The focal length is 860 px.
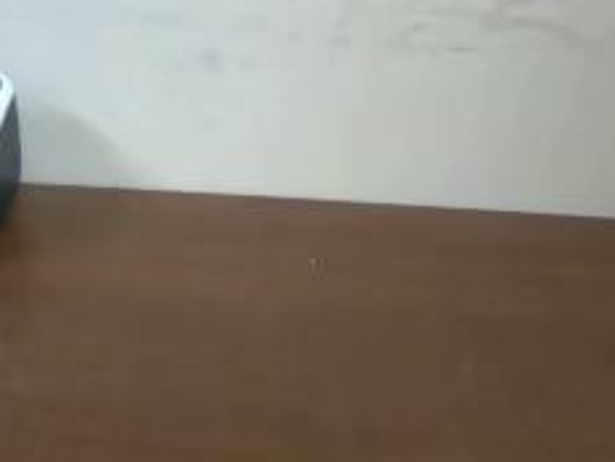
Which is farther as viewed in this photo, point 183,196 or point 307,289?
point 183,196

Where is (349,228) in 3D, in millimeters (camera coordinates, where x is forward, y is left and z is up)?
(598, -28, 1)

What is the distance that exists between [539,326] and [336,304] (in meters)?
0.116

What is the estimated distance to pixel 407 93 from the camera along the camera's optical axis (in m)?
0.608

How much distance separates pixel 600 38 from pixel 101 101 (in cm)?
34.5

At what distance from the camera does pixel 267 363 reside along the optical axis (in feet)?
1.450

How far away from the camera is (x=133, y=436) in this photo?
0.381 metres

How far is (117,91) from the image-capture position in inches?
24.16

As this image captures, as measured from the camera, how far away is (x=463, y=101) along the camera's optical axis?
0.609 metres

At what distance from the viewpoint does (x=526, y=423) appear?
1.341 feet

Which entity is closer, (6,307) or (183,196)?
(6,307)

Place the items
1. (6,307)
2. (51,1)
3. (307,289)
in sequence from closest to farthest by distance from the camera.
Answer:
(6,307)
(307,289)
(51,1)

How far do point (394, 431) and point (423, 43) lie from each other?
0.977 ft

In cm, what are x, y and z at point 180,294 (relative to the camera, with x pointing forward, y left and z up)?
(50.0, 7.5, -3.8)

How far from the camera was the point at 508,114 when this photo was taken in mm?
612

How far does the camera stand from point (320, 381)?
0.430m

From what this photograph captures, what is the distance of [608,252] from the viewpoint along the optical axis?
0.586m

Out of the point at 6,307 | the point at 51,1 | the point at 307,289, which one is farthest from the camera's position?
the point at 51,1

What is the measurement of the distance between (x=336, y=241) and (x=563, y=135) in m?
0.181

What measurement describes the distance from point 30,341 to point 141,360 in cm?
6.3

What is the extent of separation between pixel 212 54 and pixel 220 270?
16.4 cm

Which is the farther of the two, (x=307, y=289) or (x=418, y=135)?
(x=418, y=135)

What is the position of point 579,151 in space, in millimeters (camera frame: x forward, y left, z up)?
(621, -191, 55)
